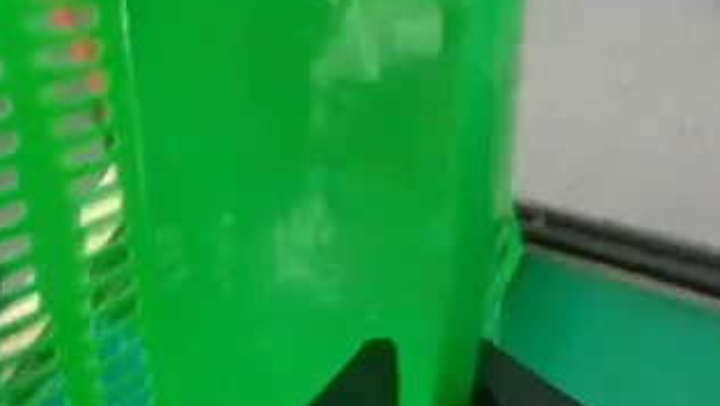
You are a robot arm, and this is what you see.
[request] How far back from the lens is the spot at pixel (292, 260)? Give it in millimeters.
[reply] 174 millimeters.
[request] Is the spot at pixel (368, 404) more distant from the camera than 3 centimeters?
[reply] Yes.
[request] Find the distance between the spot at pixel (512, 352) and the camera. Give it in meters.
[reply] 0.413 meters.
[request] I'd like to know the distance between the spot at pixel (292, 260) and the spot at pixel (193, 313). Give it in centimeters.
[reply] 2.9 centimeters.
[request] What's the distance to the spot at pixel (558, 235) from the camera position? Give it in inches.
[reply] 16.9 inches.
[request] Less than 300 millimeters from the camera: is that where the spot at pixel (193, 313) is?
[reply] Yes.
